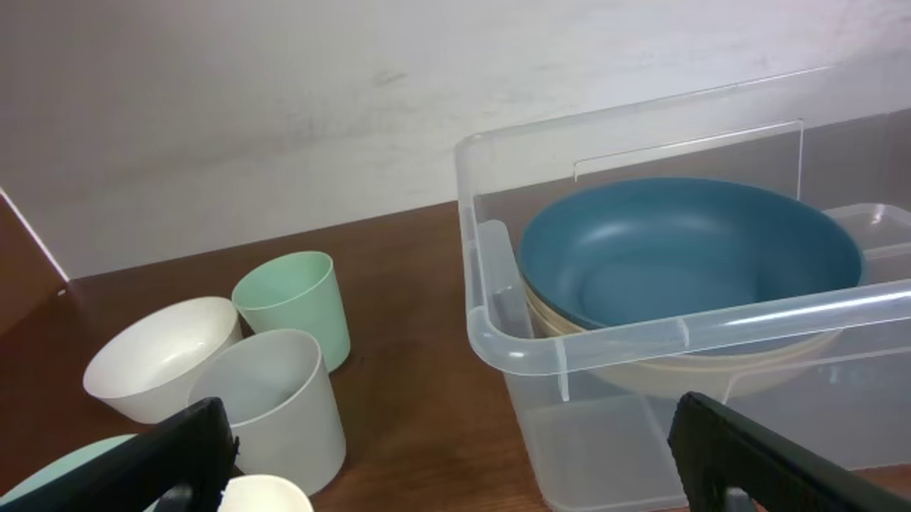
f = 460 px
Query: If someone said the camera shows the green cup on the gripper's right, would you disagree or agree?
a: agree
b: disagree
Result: b
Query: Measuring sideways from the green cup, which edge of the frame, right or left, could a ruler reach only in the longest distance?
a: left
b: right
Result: b
